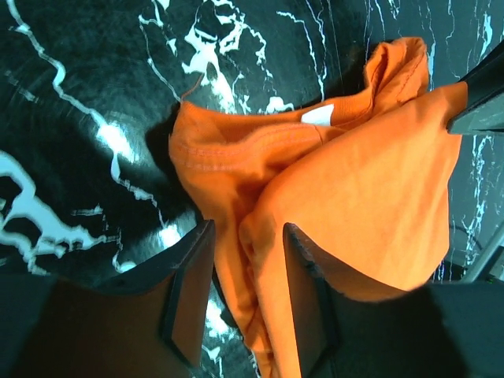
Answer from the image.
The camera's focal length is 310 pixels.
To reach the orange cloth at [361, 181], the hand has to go right.
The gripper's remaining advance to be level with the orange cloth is 4.6 centimetres.
